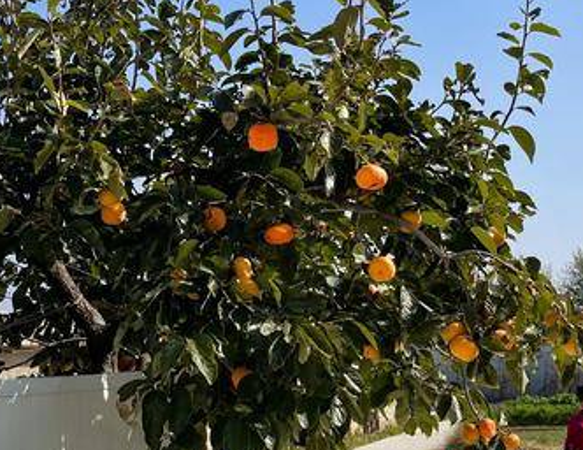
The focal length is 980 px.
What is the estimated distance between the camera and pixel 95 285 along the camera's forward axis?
3706mm

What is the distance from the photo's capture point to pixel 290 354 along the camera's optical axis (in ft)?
8.07

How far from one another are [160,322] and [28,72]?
98 centimetres

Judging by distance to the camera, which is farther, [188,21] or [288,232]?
[188,21]

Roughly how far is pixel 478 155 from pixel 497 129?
0.33 feet

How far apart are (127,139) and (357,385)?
47.6 inches

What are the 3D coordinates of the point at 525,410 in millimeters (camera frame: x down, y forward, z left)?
(4419, 23565, -5566)

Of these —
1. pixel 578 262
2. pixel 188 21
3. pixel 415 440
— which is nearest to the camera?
pixel 188 21

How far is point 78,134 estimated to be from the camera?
10.0 ft

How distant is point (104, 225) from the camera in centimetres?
321

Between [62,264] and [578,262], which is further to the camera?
[578,262]

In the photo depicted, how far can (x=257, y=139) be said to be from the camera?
2594mm

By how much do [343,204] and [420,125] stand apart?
0.46 m

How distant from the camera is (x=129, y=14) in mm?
3604

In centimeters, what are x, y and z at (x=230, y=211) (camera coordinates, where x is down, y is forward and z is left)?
(-4, 280, 17)

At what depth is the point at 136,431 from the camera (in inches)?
136

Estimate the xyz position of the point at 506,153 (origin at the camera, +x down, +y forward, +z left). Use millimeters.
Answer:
(-221, 3146, -672)

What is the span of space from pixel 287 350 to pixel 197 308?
35 centimetres

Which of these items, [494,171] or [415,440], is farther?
[415,440]

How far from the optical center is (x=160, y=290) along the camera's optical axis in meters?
2.59

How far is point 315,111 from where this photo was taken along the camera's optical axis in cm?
279

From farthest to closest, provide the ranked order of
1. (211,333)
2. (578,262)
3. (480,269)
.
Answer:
1. (578,262)
2. (480,269)
3. (211,333)

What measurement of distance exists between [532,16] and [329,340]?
1.13 meters
